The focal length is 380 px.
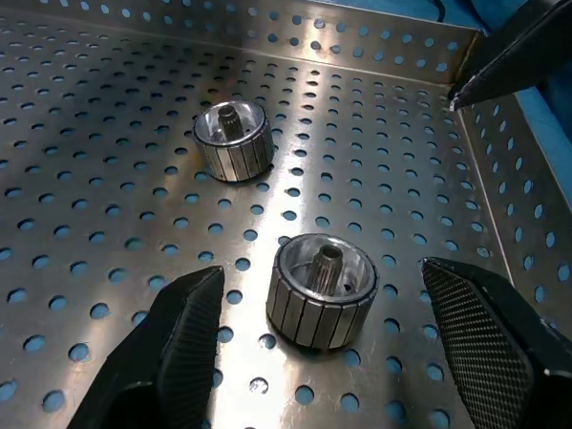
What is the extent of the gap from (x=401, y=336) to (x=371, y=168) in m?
0.098

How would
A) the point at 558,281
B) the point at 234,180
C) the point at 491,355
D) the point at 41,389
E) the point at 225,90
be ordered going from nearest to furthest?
1. the point at 491,355
2. the point at 41,389
3. the point at 558,281
4. the point at 234,180
5. the point at 225,90

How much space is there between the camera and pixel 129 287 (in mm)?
145

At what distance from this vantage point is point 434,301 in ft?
0.332

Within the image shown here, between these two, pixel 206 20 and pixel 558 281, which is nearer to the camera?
pixel 558 281

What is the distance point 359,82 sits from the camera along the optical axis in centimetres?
26.8

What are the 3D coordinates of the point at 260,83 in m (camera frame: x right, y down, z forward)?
(-0.017, -0.088, 0.254)

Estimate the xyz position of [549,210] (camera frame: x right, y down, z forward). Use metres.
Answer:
(0.112, -0.002, 0.158)

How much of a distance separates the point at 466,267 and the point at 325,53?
22.5 centimetres

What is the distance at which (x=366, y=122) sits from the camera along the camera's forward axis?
0.237m

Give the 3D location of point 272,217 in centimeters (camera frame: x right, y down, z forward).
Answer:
(-0.6, 0.1, 17.6)

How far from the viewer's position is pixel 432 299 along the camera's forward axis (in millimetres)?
102

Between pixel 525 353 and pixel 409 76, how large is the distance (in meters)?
0.254

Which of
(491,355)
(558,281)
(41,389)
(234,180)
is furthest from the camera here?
(234,180)

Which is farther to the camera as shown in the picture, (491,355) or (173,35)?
(173,35)

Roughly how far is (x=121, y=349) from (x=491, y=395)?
70mm

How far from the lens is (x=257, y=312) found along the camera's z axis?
0.140 meters

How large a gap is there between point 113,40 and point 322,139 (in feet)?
0.571

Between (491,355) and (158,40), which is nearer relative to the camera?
(491,355)

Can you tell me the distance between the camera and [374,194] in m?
0.193

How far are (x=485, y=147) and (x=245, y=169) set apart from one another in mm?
137

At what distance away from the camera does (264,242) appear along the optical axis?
0.543 feet

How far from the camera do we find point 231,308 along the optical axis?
0.461 feet
